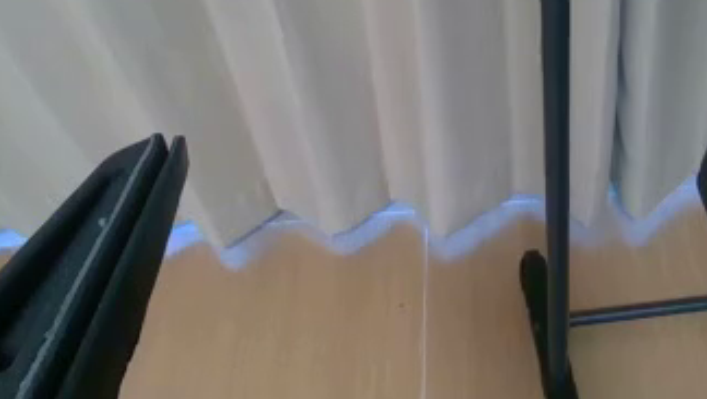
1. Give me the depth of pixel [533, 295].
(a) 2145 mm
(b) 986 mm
(b) 986 mm
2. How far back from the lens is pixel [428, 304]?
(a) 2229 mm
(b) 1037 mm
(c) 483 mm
(b) 1037 mm
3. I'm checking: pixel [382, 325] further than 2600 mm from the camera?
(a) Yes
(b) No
(b) No
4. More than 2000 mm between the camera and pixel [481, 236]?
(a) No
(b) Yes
(a) No
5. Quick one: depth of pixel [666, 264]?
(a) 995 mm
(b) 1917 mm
(a) 995 mm
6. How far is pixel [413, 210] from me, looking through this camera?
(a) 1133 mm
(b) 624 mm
(a) 1133 mm
